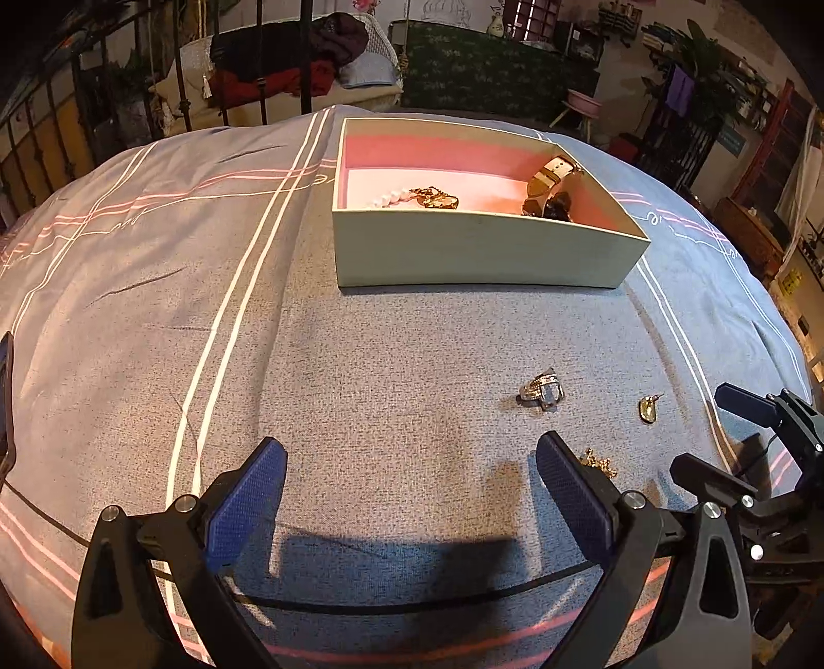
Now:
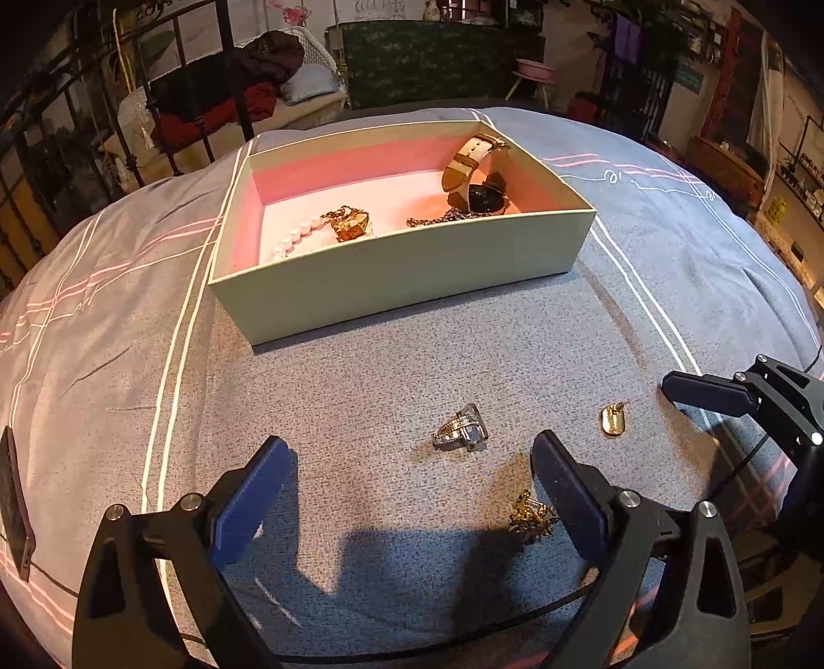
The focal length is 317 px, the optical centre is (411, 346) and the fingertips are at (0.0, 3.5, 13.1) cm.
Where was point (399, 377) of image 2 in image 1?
[489, 339]
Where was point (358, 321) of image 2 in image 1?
[447, 286]
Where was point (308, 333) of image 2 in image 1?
[399, 286]
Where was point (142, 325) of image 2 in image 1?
[200, 250]
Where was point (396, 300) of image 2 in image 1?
[482, 276]
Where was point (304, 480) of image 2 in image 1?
[394, 416]
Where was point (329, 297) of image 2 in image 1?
[435, 257]
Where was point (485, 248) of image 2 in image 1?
[565, 249]
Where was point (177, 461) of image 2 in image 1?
[233, 387]
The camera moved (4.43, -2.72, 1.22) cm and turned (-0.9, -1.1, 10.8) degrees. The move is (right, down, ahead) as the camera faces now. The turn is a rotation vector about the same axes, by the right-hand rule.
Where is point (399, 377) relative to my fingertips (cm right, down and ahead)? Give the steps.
In image 1: (489, 339)
Lens distortion: small
With the camera's turn undone = (489, 339) rotated by (0.9, 1.1, -10.8) degrees = (492, 319)
Disparity in x = 492 - 399 = 93 px
Pixels from centre = 492 - 411 = 81 px
Depth = (focal length * move right - pixels from centre * move ahead) / disparity = (317 * 4.43 - 81 * 1.22) / 93 = (1404.31 - 98.82) / 93 = 1305.49 / 93 = 14.0 cm
Right of the camera = (x - centre x) * depth / focal length = (399 - 411) * 14.0 / 317 = -0.5 cm
Down from the camera = (y - centre y) * depth / focal length = (377 - 346) * 14.0 / 317 = 1.4 cm
From the fingertips = (right, down, depth) - fingertips = (-0.5, 1.4, 14.0) - (0.0, 3.5, 13.1) = (-0.5, -2.1, 0.9) cm
Between the fingers? maybe
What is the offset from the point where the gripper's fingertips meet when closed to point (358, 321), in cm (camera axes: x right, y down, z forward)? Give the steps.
In image 1: (447, 286)
Lens distortion: small
With the camera's turn undone = (447, 286) rotated by (0.9, 1.1, -10.8) degrees = (441, 274)
Disparity in x = 441 - 358 = 83 px
Pixels from centre = 441 - 411 = 30 px
Depth = (focal length * move right - pixels from centre * move ahead) / disparity = (317 * 4.43 - 30 * 1.22) / 83 = (1404.31 - 36.6) / 83 = 1367.71 / 83 = 16.5 cm
Right of the camera = (x - centre x) * depth / focal length = (358 - 411) * 16.5 / 317 = -2.8 cm
Down from the camera = (y - centre y) * depth / focal length = (321 - 346) * 16.5 / 317 = -1.3 cm
From the fingertips = (right, down, depth) - fingertips = (-2.8, -1.3, 16.5) - (0.0, 3.5, 13.1) = (-2.8, -4.8, 3.4) cm
Between the fingers? no
